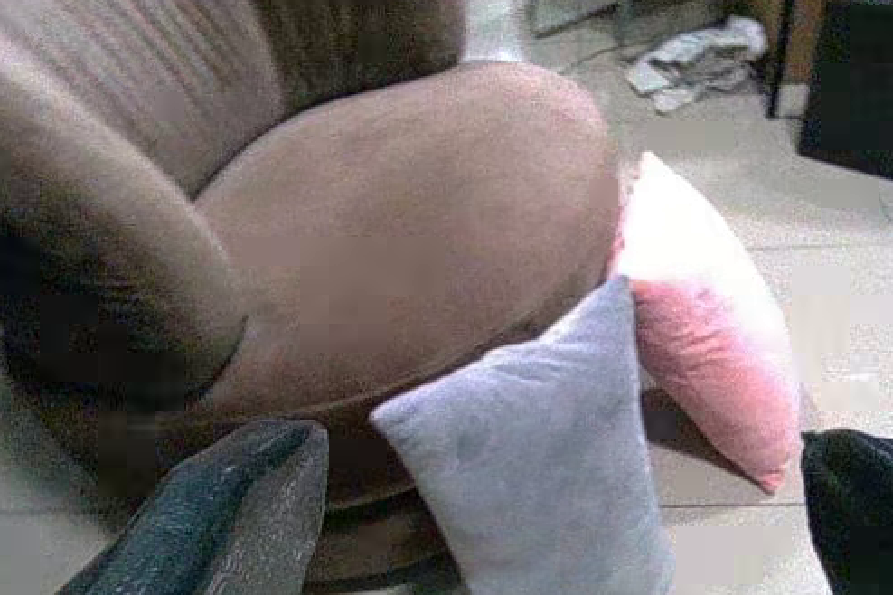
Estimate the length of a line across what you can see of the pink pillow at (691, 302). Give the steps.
Physical size ~ 39.5 cm
Opposite edges: (629, 196), (787, 465)
Apparent size = sqrt((787 - 629)**2 + (465 - 196)**2) = 312 px
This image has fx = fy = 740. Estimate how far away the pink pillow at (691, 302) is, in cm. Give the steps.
Distance = focal length * physical size / apparent size = 740 * 39.5 / 312 = 93.7 cm
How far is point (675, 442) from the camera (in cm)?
103.3
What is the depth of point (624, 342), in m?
0.674
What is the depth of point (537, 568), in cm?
69.3
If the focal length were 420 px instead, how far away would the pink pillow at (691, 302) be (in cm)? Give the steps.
Distance = focal length * physical size / apparent size = 420 * 39.5 / 312 = 53.2 cm
